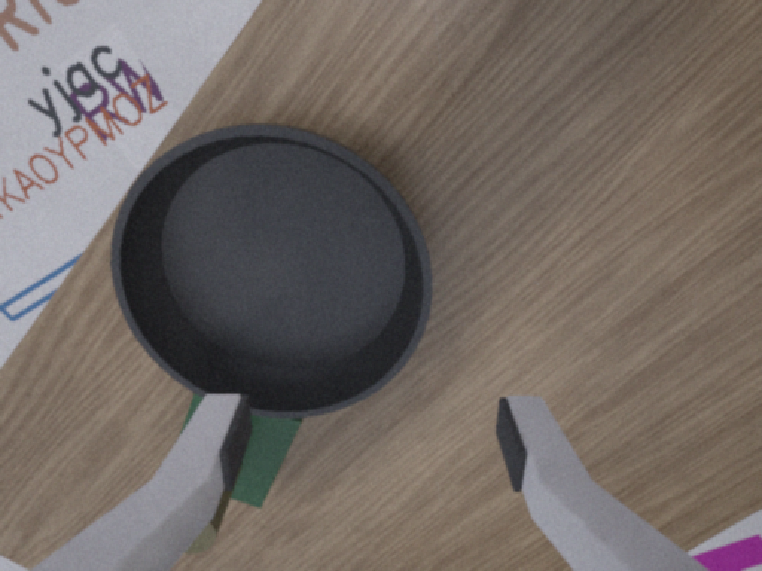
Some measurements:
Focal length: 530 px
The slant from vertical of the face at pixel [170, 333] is 17°.
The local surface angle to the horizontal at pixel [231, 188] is 0°.
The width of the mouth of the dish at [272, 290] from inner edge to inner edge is 121 millimetres.
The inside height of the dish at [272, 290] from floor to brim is 24 millimetres.
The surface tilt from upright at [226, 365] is 25°.
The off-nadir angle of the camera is 25°.
